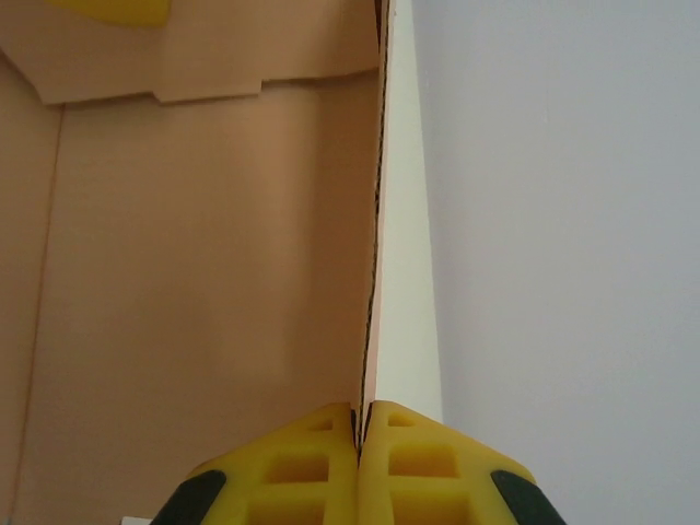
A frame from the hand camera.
please estimate depth for the point at (478,154)
Reply in plain English. From the lens, the point at (478,154) is about 44.3 centimetres away.
please estimate depth for the point at (456,481)
Reply in plain English. From the lens, the point at (456,481) is about 6.0 centimetres away.
please estimate depth for the point at (485,500)
Reply in plain English. From the lens, the point at (485,500) is about 5.6 centimetres away.
